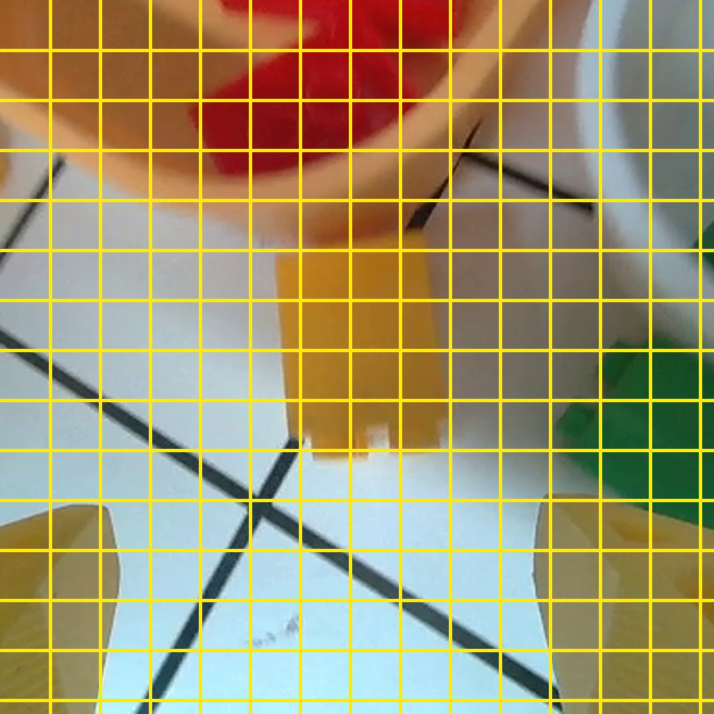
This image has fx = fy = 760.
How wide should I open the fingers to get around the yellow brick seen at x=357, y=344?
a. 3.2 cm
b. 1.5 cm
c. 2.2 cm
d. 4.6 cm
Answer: a
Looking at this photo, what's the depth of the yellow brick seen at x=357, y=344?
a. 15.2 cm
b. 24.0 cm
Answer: a
